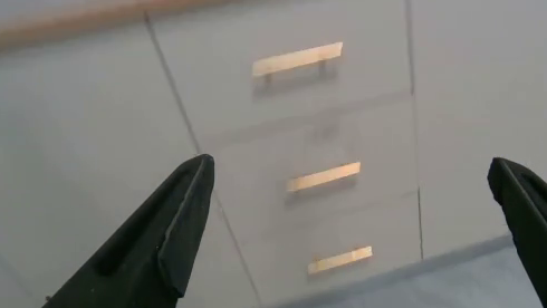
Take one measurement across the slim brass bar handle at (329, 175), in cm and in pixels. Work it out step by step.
Real size: about 14.5 cm
Edges: (287, 187), (359, 167)
Size in the image = sqrt((359 - 287)^2 + (187 - 167)^2) = 75 px
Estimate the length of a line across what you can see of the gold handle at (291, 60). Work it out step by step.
Real size: about 15.1 cm
Edges: (252, 70), (341, 48)
Size in the image = sqrt((341 - 252)^2 + (70 - 48)^2) = 92 px
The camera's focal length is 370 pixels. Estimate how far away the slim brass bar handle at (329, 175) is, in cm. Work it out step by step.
Distance from the camera = focal length * real size / size in the image = 370 * 14.5 / 75 = 71.5 cm
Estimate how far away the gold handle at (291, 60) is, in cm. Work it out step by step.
Distance from the camera = focal length * real size / size in the image = 370 * 15.1 / 92 = 60.7 cm
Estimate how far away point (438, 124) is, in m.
0.72
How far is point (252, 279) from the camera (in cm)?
78.8
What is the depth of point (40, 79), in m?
0.52
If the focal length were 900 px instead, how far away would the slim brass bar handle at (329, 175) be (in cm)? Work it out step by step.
Distance from the camera = focal length * real size / size in the image = 900 * 14.5 / 75 = 174.0 cm
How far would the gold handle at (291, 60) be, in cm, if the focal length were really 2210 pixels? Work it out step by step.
Distance from the camera = focal length * real size / size in the image = 2210 * 15.1 / 92 = 362.7 cm
